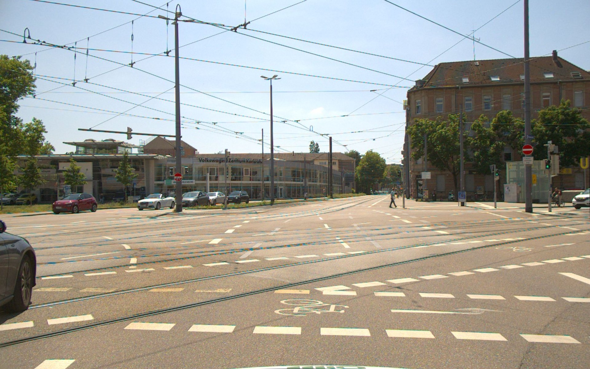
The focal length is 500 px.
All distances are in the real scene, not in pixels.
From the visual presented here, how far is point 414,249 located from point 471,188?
207 ft

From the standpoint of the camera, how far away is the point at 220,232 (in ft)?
58.3

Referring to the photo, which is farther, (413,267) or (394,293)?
(413,267)

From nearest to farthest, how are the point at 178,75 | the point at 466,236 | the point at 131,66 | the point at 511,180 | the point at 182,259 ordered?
the point at 182,259
the point at 466,236
the point at 131,66
the point at 178,75
the point at 511,180

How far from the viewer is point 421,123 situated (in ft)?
206

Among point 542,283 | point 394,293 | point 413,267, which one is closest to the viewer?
point 394,293

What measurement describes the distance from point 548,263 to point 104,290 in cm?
820

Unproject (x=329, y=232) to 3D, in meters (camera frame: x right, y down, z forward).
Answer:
(1.03, 1.67, 16.99)

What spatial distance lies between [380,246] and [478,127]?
178 ft

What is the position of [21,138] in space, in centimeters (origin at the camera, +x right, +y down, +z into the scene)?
(-3180, -465, 5666)

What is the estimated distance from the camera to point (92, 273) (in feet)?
29.1

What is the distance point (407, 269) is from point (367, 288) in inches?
73.0

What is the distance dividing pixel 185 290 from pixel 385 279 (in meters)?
3.17

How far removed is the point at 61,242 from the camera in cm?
1461

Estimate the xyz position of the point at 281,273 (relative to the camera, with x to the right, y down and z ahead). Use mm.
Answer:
(-306, 1501, 8490)

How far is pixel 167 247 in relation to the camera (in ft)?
42.4

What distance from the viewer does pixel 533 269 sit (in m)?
9.05

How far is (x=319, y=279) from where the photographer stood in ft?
26.3

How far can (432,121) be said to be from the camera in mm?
72145

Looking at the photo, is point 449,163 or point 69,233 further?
point 449,163

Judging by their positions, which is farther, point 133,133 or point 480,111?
point 480,111

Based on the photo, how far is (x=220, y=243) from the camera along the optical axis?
13.8 metres

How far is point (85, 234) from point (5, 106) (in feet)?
168
